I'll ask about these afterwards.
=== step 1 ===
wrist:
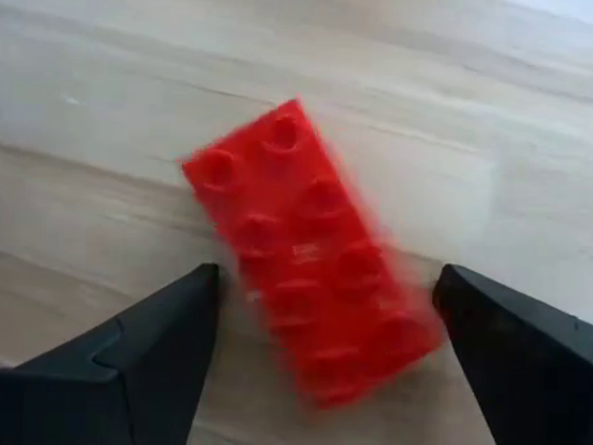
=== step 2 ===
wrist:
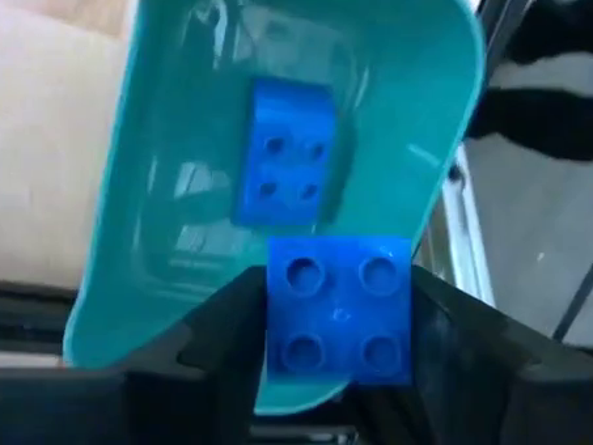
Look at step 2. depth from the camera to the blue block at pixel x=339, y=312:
0.090 metres
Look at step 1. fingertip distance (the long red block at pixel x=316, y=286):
0.019 metres
